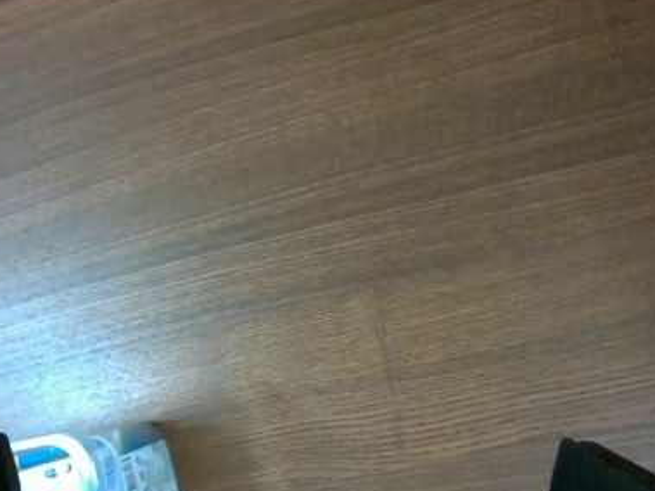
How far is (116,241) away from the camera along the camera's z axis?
14.44 inches

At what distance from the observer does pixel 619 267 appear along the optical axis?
31.1 centimetres

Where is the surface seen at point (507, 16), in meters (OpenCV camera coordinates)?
(0.107, -0.137, 0.344)

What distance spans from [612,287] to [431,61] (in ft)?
0.550

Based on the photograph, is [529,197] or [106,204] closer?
[529,197]

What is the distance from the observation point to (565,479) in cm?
9.4

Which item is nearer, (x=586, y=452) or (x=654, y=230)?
(x=586, y=452)

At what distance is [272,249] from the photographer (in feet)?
1.139

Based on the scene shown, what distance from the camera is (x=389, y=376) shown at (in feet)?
1.060

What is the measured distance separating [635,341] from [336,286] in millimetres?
164

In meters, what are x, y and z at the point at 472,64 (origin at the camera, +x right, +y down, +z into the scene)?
(0.087, -0.108, 0.343)

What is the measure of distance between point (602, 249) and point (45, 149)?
364mm

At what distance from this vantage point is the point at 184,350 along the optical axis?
1.139ft

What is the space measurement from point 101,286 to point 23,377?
83 mm

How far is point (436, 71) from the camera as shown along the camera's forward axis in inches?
13.63

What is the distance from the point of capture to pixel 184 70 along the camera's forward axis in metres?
0.377

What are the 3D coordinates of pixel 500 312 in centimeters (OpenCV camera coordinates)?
(9.6, 3.7, 31.8)

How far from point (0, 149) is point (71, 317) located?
138 mm

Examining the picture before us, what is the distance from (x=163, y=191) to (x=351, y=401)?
18.1 centimetres

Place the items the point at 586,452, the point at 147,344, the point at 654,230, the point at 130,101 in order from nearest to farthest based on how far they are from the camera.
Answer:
1. the point at 586,452
2. the point at 654,230
3. the point at 147,344
4. the point at 130,101

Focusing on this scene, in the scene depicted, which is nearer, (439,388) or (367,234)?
(439,388)

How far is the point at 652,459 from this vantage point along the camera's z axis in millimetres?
294

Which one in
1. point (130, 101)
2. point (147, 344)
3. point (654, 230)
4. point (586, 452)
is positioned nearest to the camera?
point (586, 452)
